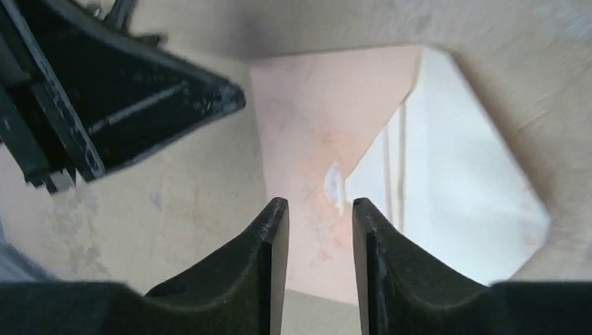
Operator: Estimate how far the spot at <214, 179> lies from the spot at <327, 73> in the physical scene.
Robot: 13.1 centimeters
Operator: the camera and the spot at <64, 199> less than 80 centimeters apart?
Robot: Yes
Operator: Which one is closer up, the spot at <183, 168> or the spot at <327, 73>?
Robot: The spot at <327, 73>
Operator: The spot at <586, 250> — depth?
Robot: 19.3 centimeters
Operator: What's the range from the camera to the spot at <214, 179>?
Robot: 33.0 centimeters
Operator: Depth reading at the spot at <132, 0>?
Robot: 32.1 centimeters
Operator: Find the distance between the spot at <152, 147> and the camera.
Robot: 21.7 centimeters
Operator: Distance from the spot at <132, 0> to the spot at <152, 147>?
Robot: 16.0 centimeters
